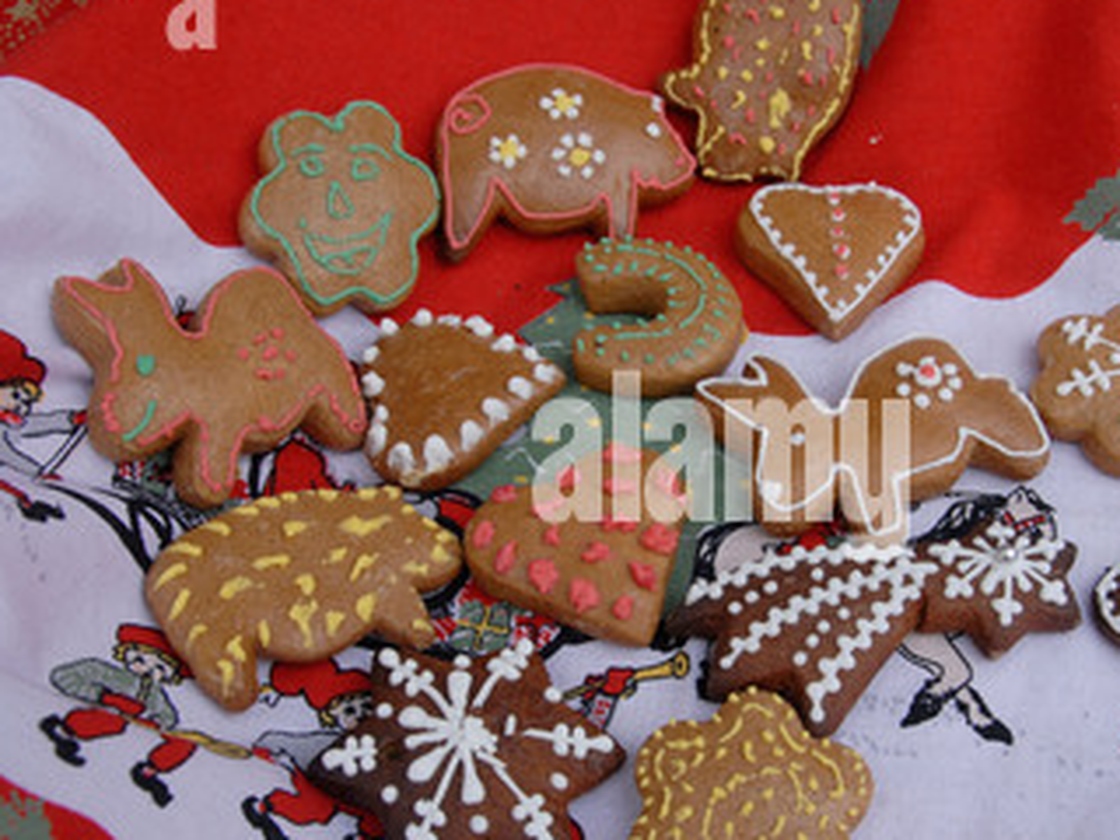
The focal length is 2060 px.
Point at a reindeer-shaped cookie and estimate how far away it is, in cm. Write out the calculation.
Location: (873, 435)
Endpoints: (729, 446), (1041, 425)
Size in pixels = √((1041 − 729)² + (446 − 425)²) = 313 px
Real size ≈ 8.3 cm
Distance = focal length × real size ÷ size in pixels = 2060 × 8.3 ÷ 313 = 54.6 cm
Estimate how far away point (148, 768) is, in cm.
47.5
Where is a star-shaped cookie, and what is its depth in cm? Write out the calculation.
Location: (470, 764)
Endpoints: (320, 754), (600, 782)
Size in pixels = √((600 − 320)² + (782 − 754)²) = 281 px
Real size ≈ 6.8 cm
Distance = focal length × real size ÷ size in pixels = 2060 × 6.8 ÷ 281 = 49.9 cm
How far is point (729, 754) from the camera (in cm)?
49.5
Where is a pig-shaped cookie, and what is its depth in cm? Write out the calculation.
Location: (554, 155)
Endpoints: (439, 166), (684, 145)
Size in pixels = √((684 − 439)² + (166 − 145)²) = 246 px
Real size ≈ 7.1 cm
Distance = focal length × real size ÷ size in pixels = 2060 × 7.1 ÷ 246 = 59.5 cm
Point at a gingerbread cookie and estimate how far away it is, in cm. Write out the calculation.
Location: (869, 610)
Endpoints: (670, 635), (1069, 572)
Size in pixels = √((1069 − 670)² + (635 − 572)²) = 404 px
Real size ≈ 10.2 cm
Distance = focal length × real size ÷ size in pixels = 2060 × 10.2 ÷ 404 = 52.0 cm
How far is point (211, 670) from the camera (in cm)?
50.0
